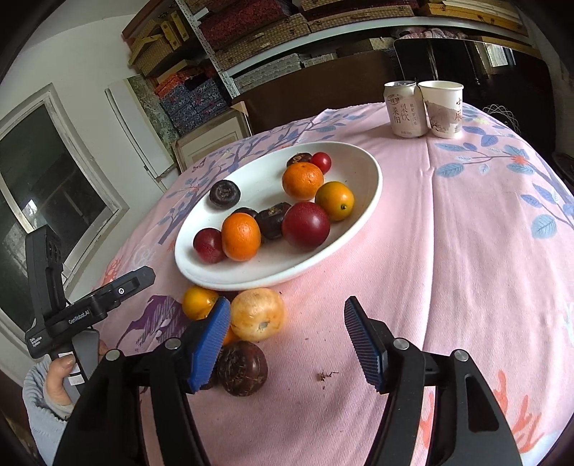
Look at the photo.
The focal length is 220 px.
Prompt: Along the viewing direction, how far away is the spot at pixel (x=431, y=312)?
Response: 120 mm

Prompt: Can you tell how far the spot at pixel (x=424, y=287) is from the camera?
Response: 135 mm

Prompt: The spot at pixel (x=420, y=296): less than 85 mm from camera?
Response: No

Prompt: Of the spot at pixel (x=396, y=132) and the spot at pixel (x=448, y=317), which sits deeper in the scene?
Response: The spot at pixel (x=396, y=132)

